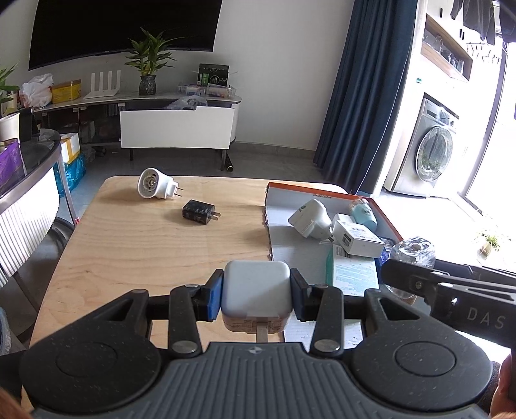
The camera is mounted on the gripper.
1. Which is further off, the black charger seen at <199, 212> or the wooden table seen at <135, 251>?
the black charger
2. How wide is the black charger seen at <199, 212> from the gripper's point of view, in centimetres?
3.6 centimetres
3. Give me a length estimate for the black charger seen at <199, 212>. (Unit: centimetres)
6.1 centimetres
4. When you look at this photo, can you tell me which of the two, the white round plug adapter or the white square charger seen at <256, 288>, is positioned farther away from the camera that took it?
the white round plug adapter
